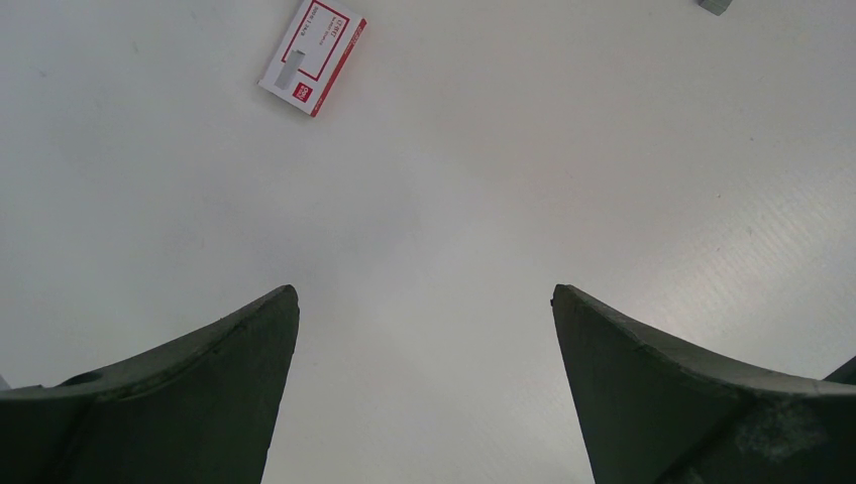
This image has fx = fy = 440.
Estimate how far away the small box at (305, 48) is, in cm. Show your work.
Physical size ≈ 4.1 cm
Endpoints: (284, 37), (340, 68)
Size in the image = sqrt((340 - 284)^2 + (68 - 37)^2) = 64 px
Depth = focal length * physical size / size in the image = 440 * 4.1 / 64 = 28.2 cm
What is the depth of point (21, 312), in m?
0.309
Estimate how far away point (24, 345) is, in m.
0.310
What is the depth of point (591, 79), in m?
0.262
